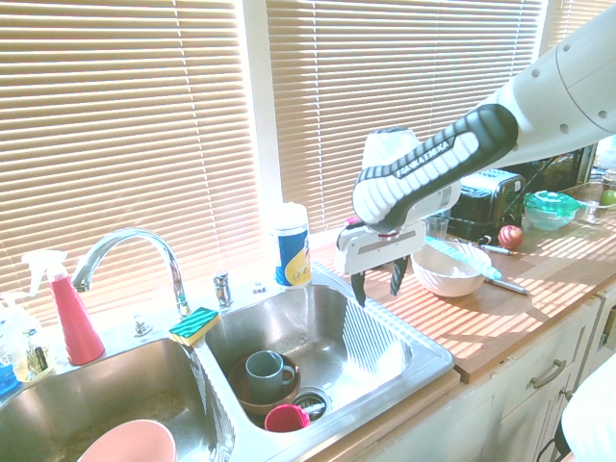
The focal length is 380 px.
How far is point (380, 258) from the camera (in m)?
0.720
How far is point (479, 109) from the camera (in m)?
0.407
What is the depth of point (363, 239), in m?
0.679
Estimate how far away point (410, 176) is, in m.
0.480
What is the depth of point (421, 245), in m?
0.764
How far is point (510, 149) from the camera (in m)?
0.398
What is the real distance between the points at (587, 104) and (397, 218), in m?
0.238
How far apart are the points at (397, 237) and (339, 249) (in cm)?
12.3
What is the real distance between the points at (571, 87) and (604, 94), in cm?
2.9
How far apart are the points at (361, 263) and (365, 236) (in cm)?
5.4
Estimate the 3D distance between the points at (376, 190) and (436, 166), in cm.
9.4
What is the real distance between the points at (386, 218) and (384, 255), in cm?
21.1
